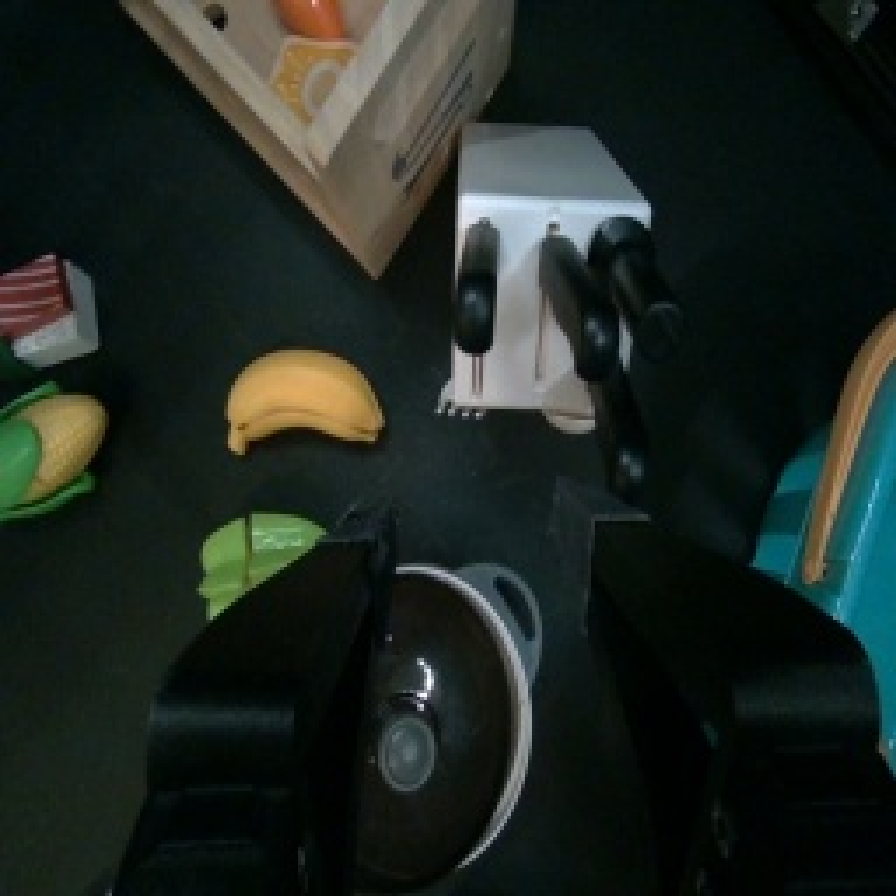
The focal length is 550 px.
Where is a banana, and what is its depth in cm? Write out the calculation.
Location: (323, 393)
Edge pixels: (228, 405), (371, 390)
Size in pixels = √((371 − 228)² + (405 − 390)²) = 144 px
Real size ≈ 8.0 cm
Distance from the camera = focal length × real size ÷ size in pixels = 550 × 8.0 ÷ 144 = 30.6 cm
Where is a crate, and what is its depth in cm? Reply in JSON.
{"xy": [383, 117], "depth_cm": 22.4}
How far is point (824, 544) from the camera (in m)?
0.202
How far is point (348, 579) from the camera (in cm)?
9.8
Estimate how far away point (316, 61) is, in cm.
29.7
